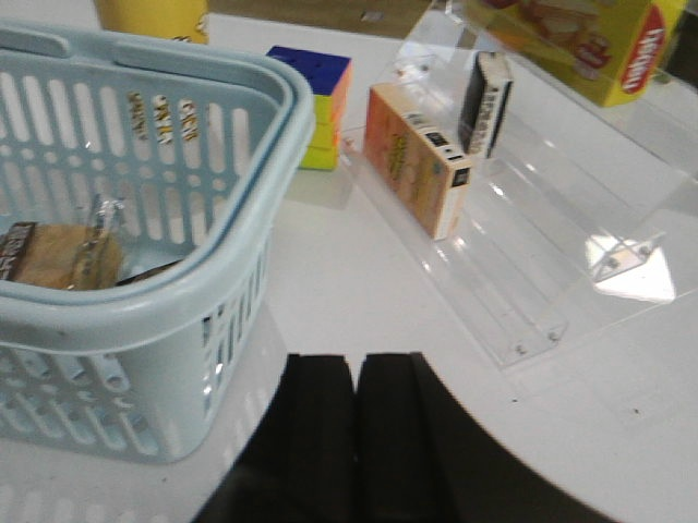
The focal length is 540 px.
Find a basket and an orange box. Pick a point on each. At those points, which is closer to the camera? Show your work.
Basket: at (117, 373), depth ≈ 26.3 cm
Orange box: at (602, 46), depth ≈ 39.1 cm
Comparison: 26.3 < 39.1
Closer: basket
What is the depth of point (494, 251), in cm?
50.1
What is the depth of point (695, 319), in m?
0.46
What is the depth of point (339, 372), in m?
0.11
